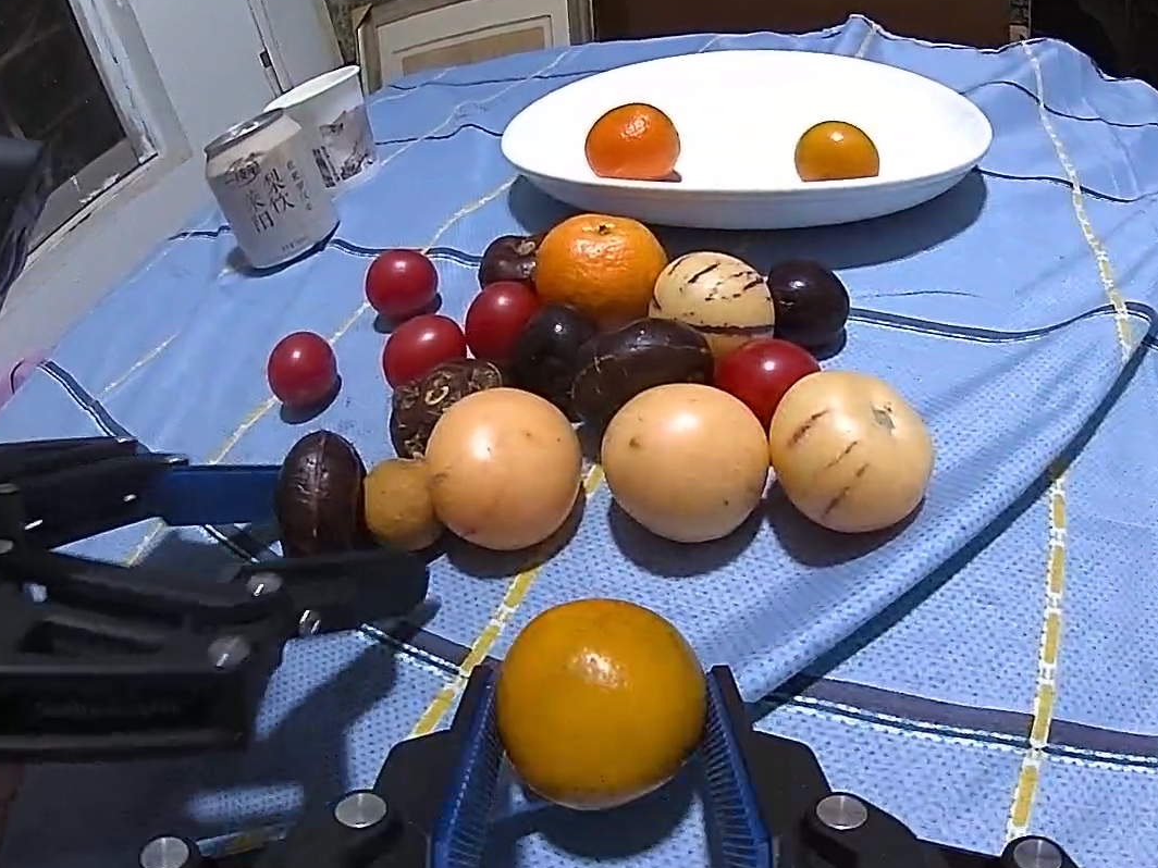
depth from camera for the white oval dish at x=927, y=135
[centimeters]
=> I'd say 29.1 cm.
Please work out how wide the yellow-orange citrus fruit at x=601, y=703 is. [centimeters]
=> Looks like 3.5 cm.
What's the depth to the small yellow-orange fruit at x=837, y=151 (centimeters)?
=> It's about 23.7 cm away.
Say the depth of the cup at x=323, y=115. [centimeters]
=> Roughly 36.3 cm.
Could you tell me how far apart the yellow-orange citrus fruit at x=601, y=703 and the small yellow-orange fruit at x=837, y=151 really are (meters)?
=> 0.246 m or so.
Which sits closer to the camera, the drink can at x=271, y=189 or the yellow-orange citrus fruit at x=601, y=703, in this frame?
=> The yellow-orange citrus fruit.
